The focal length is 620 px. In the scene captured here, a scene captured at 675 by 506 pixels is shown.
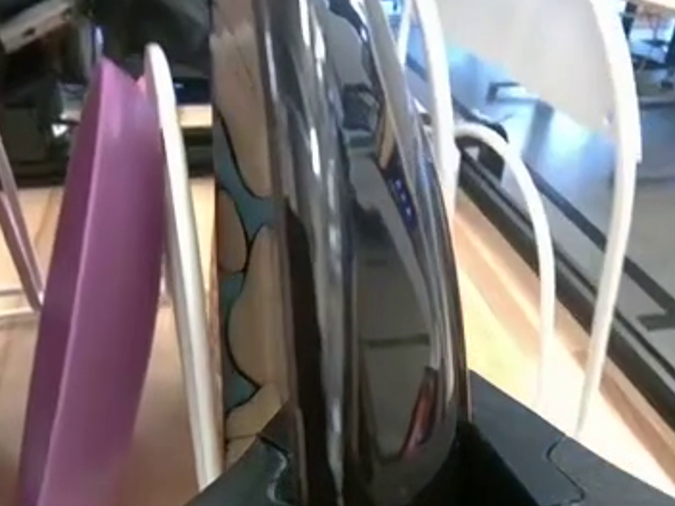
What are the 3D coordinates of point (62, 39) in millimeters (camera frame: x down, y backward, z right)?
(-95, -284, -122)

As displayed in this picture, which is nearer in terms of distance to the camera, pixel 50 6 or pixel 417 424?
pixel 417 424

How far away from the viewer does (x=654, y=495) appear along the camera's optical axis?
6.1cm

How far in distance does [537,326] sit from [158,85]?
0.29m

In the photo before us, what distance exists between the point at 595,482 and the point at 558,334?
1.154ft

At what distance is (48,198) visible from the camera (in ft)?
1.68

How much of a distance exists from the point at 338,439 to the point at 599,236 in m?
2.31

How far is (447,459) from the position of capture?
7.3 cm

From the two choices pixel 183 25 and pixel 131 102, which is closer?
pixel 131 102

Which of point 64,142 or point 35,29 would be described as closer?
point 35,29

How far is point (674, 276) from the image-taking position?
6.494 feet

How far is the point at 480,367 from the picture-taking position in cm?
36.1

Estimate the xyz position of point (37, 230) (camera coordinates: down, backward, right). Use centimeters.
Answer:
(-1.6, -46.7, -22.1)

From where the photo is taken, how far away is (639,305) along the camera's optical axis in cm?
183.6

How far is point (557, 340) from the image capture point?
38.7cm

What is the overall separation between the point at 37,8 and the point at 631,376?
356 mm

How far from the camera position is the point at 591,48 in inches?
7.05

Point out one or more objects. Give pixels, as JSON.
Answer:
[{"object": "clear glass plate", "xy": [355, 229]}]
